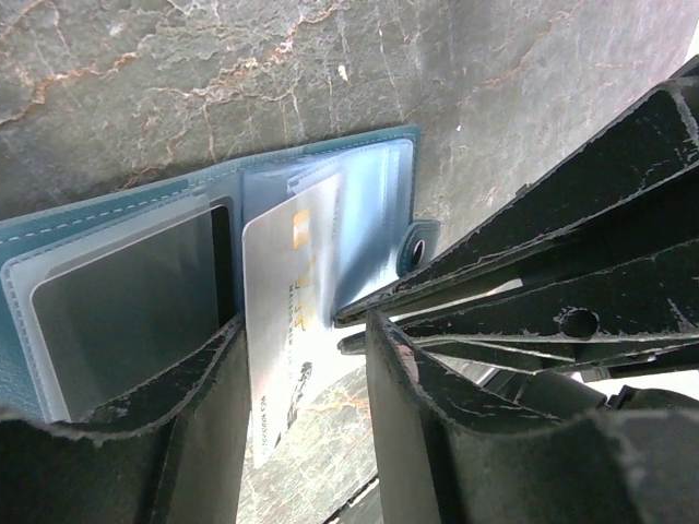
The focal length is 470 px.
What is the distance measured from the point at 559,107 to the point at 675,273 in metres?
0.202

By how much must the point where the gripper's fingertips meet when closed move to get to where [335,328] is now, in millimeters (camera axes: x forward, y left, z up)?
(28, -8, -6)

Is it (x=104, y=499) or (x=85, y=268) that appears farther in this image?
(x=85, y=268)

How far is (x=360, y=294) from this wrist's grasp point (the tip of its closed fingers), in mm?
41

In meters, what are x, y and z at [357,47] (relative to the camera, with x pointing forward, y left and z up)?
(0.150, -0.002, 0.068)

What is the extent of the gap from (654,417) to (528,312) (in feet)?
0.345

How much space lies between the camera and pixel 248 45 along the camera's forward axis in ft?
0.397

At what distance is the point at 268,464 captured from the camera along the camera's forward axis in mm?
194

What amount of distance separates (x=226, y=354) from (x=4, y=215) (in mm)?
55

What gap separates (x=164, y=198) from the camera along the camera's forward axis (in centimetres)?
11.7

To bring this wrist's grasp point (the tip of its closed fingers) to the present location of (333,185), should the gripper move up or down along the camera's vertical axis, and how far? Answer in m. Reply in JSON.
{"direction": "up", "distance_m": 0.044}

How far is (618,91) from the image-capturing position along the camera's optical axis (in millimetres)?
354

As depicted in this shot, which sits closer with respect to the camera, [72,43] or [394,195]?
[72,43]

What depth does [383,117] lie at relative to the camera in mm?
171

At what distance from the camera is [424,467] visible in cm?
7.0

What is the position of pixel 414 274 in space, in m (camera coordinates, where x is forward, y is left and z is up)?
(0.158, -0.021, -0.004)

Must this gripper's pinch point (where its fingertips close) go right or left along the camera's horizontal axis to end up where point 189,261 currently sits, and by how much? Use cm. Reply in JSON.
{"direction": "left", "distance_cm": 3.1}

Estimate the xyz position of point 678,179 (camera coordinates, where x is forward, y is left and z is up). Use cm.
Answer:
(11.6, -7.7, 1.9)

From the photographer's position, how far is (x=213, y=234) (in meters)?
0.131

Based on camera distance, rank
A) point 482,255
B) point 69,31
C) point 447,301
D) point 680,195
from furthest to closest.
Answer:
point 447,301, point 482,255, point 680,195, point 69,31

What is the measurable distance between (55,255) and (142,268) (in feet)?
0.069

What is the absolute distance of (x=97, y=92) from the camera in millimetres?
98

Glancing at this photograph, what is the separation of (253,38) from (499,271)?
102 millimetres

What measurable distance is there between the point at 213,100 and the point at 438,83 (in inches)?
4.03

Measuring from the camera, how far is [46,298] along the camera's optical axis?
101 mm

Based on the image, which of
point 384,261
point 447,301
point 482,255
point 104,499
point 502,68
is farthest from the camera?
point 502,68

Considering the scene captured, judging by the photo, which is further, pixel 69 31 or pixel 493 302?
pixel 493 302
